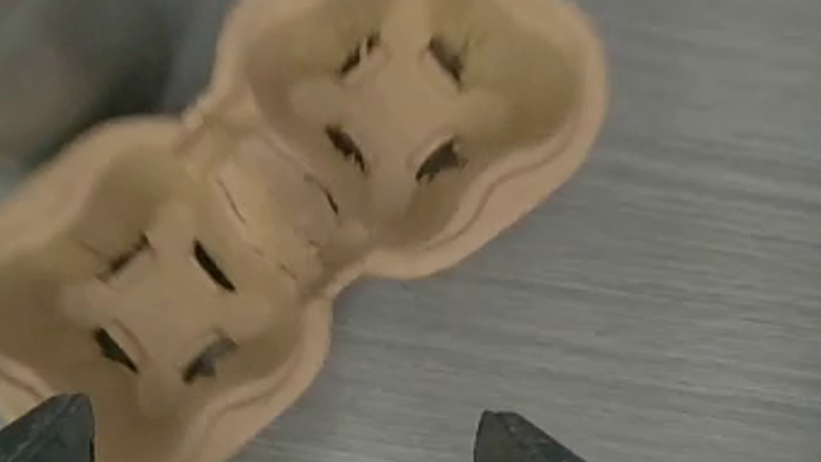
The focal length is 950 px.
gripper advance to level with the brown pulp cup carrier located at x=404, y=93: 185 mm
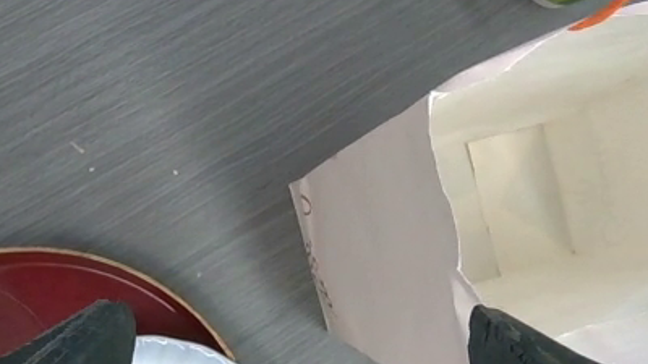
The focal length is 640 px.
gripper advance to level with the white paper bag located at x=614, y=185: 224 mm
